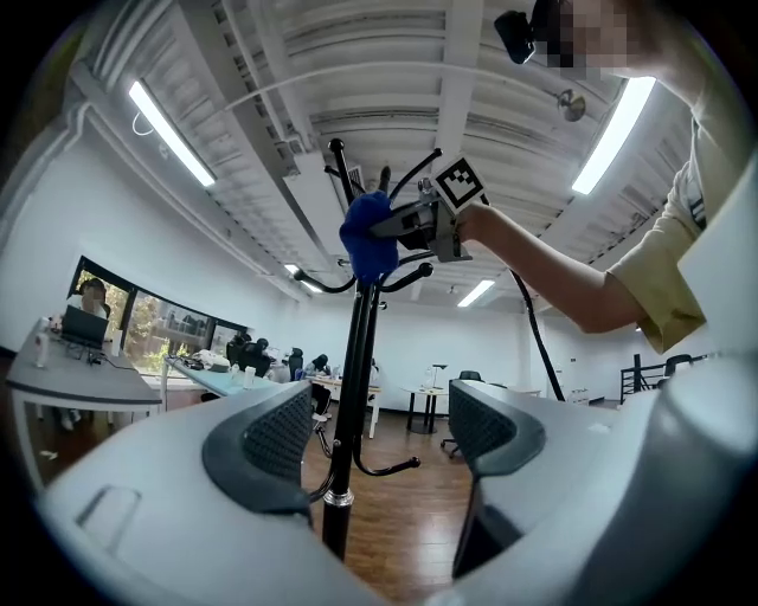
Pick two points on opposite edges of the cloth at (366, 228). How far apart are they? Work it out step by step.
True span ≈ 13.7 cm
Opposite edges: (361, 196), (375, 281)
Apparent span = √((375 - 361)² + (281 - 196)²) = 86 px
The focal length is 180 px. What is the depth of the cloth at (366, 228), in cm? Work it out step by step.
Depth = focal length × true span / apparent span = 180 × 13.7 / 86 = 28.7 cm
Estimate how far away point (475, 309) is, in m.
4.041
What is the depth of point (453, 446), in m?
2.039
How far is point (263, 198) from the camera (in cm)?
200.4
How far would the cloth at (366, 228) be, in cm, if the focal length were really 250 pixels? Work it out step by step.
Depth = focal length × true span / apparent span = 250 × 13.7 / 86 = 39.8 cm
